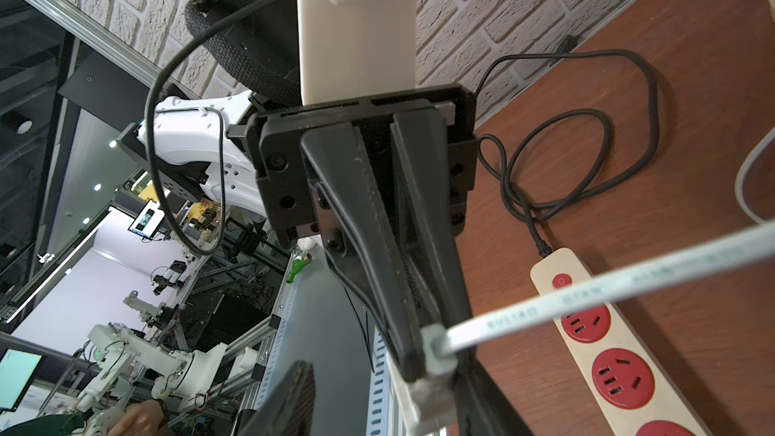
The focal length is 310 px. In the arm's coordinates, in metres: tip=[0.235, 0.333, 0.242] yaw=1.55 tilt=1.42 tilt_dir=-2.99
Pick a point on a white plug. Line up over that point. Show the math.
White plug: pixel (425, 401)
Spot straight below the gripper: (406, 386)
Error right in the picture ≈ 0.007 m
Error up in the picture ≈ -0.006 m
Picture right, in the arm's axes = (cos(yaw), sin(yaw)) = (cos(1.55), sin(1.55)) = (0.021, 1.000)
Picture up, in the arm's axes = (-sin(yaw), cos(yaw)) = (-1.000, 0.021)
Move = error right × picture right + error up × picture up = 0.007 × (0.021, 1.000) + (-0.006) × (-1.000, 0.021) = (0.006, 0.007) m
New position = tip + move = (0.235, 0.333) + (0.006, 0.007) = (0.241, 0.340) m
Distance to move = √(0.006² + 0.007²) = 0.009 m
Already lined up (within 0.02 m)? 0.009 < 0.02, so yes
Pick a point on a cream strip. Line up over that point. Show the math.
Cream strip: pixel (583, 361)
Spot straight below the gripper: (406, 386)
Error right in the picture ≈ -0.005 m (measured parallel to the ground, though from here the point appears right of the landing spot)
Error up in the picture ≈ 0.072 m
Picture right, in the arm's axes = (cos(yaw), sin(yaw)) = (cos(1.55), sin(1.55)) = (0.021, 1.000)
Picture up, in the arm's axes = (-sin(yaw), cos(yaw)) = (-1.000, 0.021)
Move = error right × picture right + error up × picture up = -0.005 × (0.021, 1.000) + 0.072 × (-1.000, 0.021) = (-0.072, -0.003) m
New position = tip + move = (0.235, 0.333) + (-0.072, -0.003) = (0.163, 0.330) m
Distance to move = √((-0.072)² + (-0.003)²) = 0.072 m
Already lined up (within 0.02 m)? 0.072 ≥ 0.02, so no
